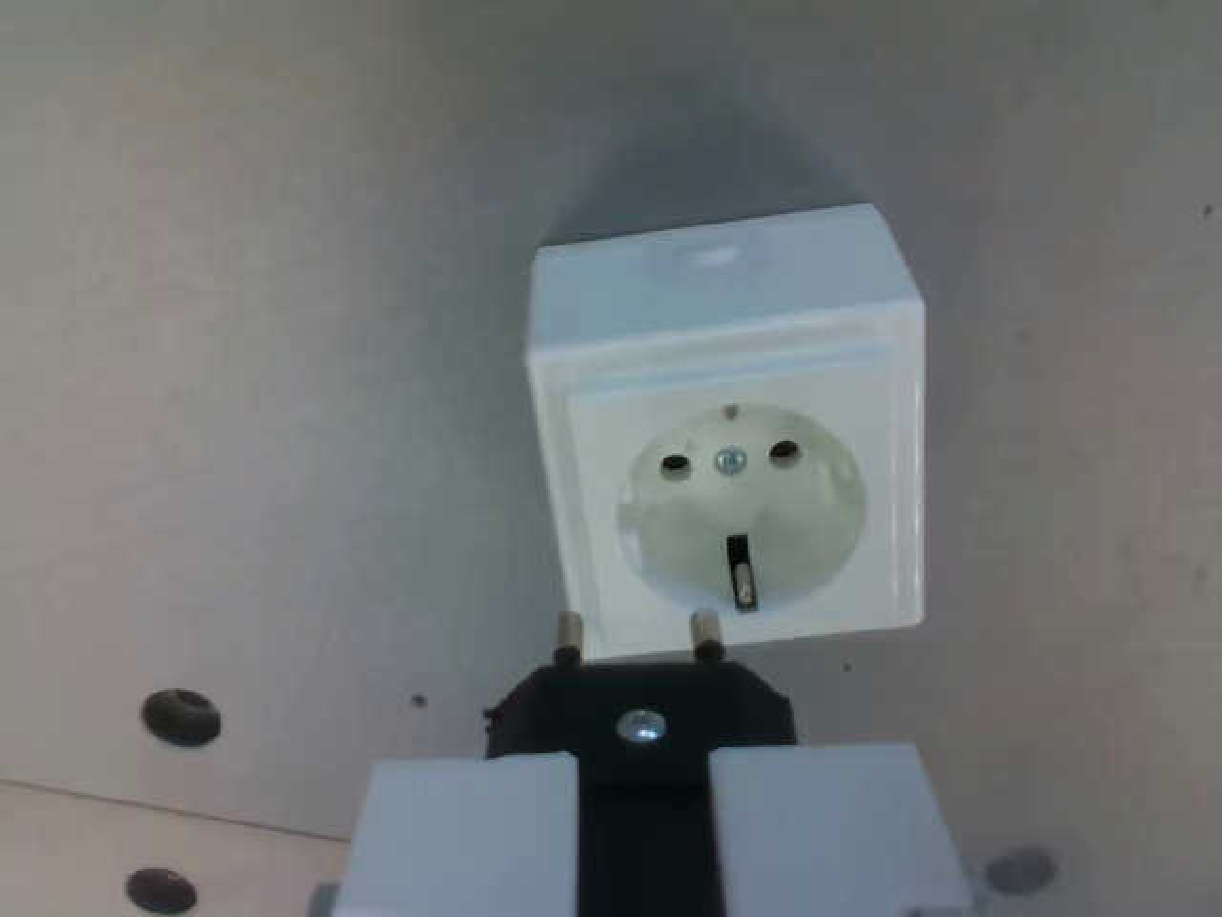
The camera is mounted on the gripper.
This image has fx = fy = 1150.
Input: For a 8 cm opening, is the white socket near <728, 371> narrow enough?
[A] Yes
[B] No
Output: A
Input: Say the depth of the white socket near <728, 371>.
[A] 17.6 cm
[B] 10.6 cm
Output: A
